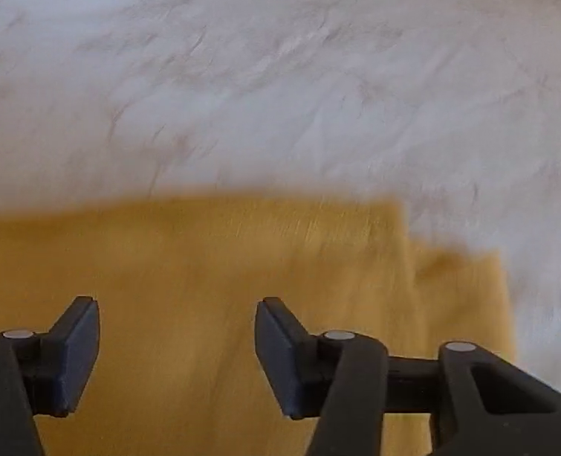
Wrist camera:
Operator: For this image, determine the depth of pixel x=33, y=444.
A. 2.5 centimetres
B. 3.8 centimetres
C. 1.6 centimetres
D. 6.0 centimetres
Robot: D
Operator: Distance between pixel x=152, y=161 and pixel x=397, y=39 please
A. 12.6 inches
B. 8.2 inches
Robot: B
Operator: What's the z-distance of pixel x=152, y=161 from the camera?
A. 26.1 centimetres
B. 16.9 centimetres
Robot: A
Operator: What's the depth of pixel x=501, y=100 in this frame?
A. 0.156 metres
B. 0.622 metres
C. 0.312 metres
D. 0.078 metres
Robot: C
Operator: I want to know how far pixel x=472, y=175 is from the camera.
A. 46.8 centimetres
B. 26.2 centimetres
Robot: B
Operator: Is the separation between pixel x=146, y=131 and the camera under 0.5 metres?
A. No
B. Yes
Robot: B
